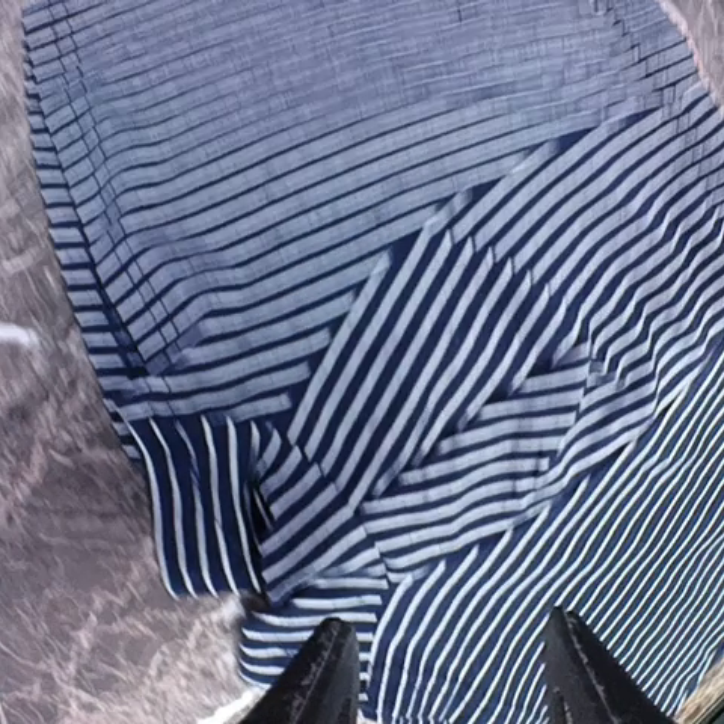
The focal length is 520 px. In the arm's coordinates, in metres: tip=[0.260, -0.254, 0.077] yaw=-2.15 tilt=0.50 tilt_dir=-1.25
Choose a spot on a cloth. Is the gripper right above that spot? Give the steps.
Cloth: at (454, 358)
Where the gripper would land: (385, 536)
Error right in the image ≈ 0.023 m
Error up in the image ≈ 0.054 m
Image right, in the arm's axes = (cos(yaw), sin(yaw)) = (cos(-2.15), sin(-2.15)) = (-0.547, -0.837)
Image up, in the arm's axes = (-sin(yaw), cos(yaw)) = (0.837, -0.547)
Move = error right × image right + error up × image up = 0.023 × (-0.547, -0.837) + 0.054 × (0.837, -0.547) = (0.033, -0.049) m
New position = tip + move = (0.260, -0.254) + (0.033, -0.049) = (0.293, -0.303) m
Length of the move = √(0.033² + (-0.049)²) = 0.059 m
Lined up (within 0.02 m)? 0.059 ≥ 0.02, so no
